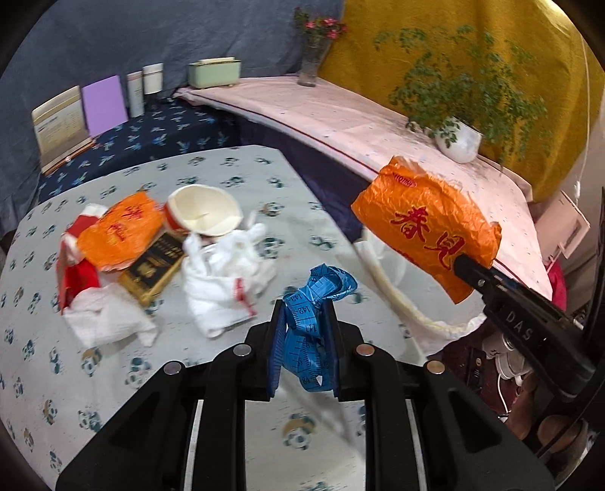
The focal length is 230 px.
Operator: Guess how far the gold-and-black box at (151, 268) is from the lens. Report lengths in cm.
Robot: That's 22.6 cm.
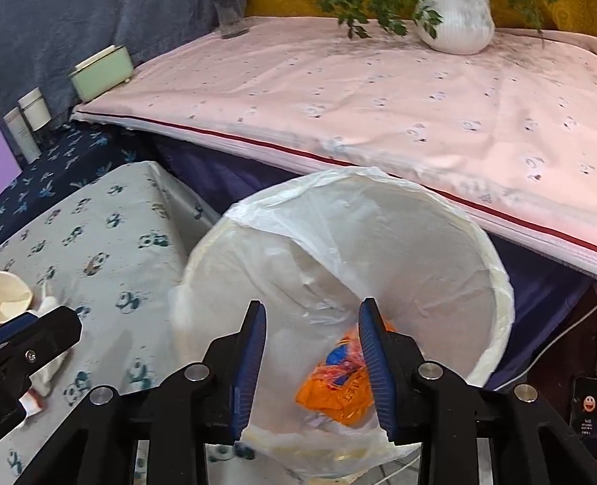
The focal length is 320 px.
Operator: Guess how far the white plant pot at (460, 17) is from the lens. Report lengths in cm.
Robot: That's 41.6 cm.
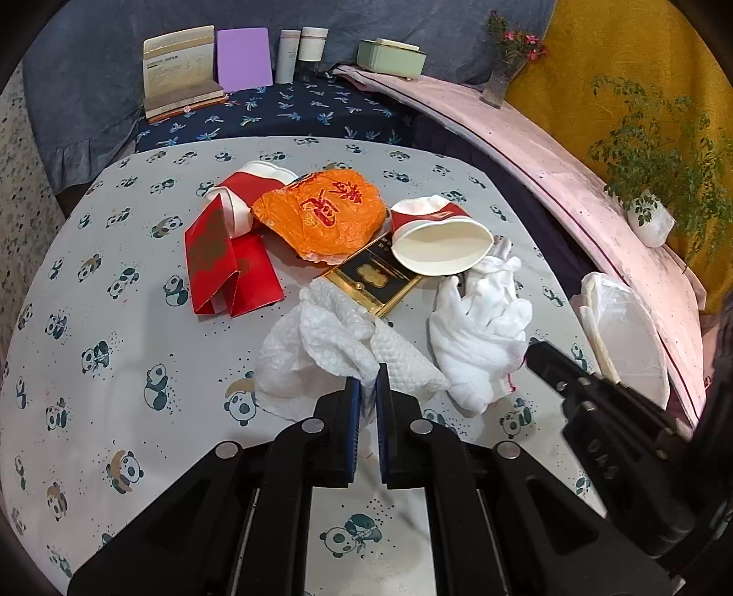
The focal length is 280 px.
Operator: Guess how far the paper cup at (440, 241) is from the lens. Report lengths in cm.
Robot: That's 22.2 cm.
